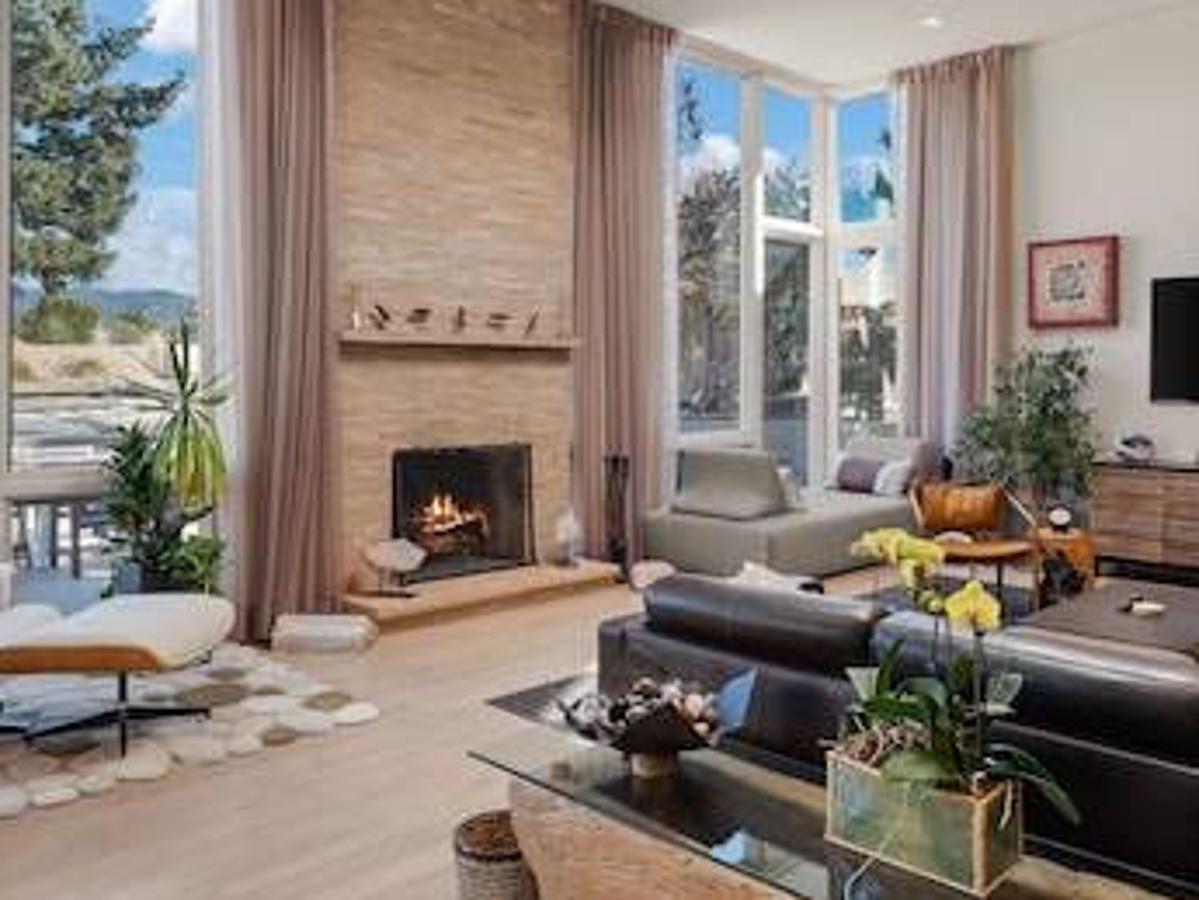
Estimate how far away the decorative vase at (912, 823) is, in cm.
159.3
